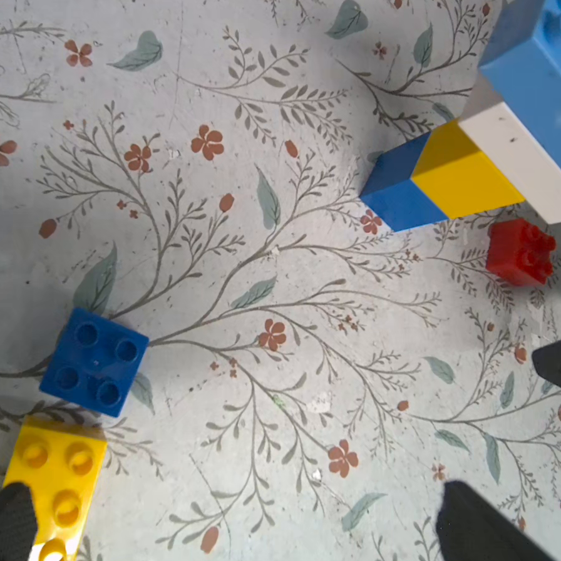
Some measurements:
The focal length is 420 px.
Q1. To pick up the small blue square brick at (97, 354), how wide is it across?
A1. 1.2 inches

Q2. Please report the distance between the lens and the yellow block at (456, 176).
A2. 7.5 inches

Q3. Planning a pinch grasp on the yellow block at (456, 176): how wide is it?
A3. 1.6 inches

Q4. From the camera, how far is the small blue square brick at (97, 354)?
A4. 6.4 inches

